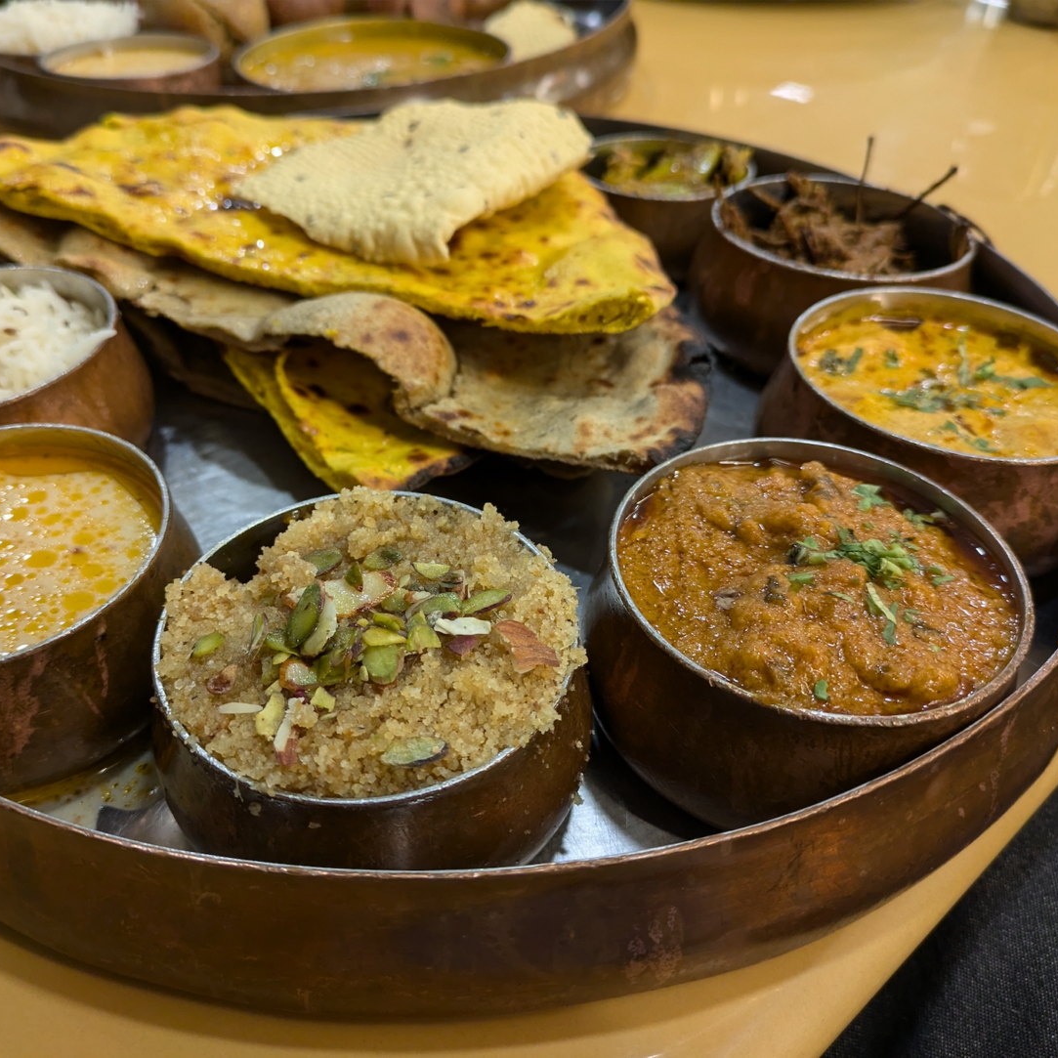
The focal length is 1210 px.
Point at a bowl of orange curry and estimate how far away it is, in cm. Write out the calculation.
Pixel: (795, 625)
Opposite edges: (592, 663), (1023, 578)
Size in the image = sqrt((1023 - 592)^2 + (663 - 578)^2) = 439 px
Real size: about 9.2 cm
Distance from the camera = focal length * real size / size in the image = 1210 * 9.2 / 439 = 25.4 cm
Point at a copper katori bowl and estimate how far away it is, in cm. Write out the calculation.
Pixel: (751, 734)
Opposite edges: (608, 734), (1026, 585)
Size in the image = sqrt((1026 - 608)^2 + (734 - 585)^2) = 444 px
Real size: about 8.9 cm
Distance from the camera = focal length * real size / size in the image = 1210 * 8.9 / 444 = 24.3 cm
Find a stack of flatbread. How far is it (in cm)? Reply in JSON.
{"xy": [366, 280], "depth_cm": 34.4}
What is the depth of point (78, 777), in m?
0.266
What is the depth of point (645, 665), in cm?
24.7
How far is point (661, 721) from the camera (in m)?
0.247
